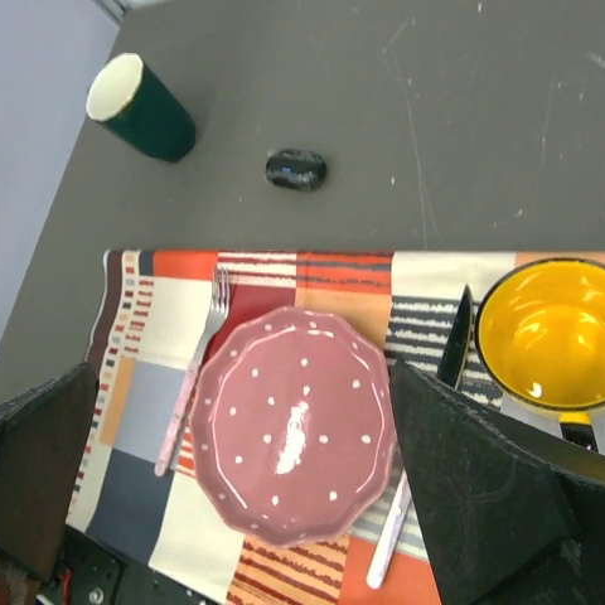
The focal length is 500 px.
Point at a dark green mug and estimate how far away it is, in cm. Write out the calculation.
Position in the image: (131, 101)
Edges: (118, 137), (167, 88)
Apparent size = √((167 − 118)² + (137 − 88)²) = 69 px
Real size ≈ 7.7 cm
Depth = focal length × real size ÷ apparent size = 500 × 7.7 ÷ 69 = 55.8 cm
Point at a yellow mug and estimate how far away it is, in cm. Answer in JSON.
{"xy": [565, 328], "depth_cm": 33.7}
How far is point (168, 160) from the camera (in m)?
0.615
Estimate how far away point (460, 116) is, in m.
0.438
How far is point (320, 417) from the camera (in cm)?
41.1
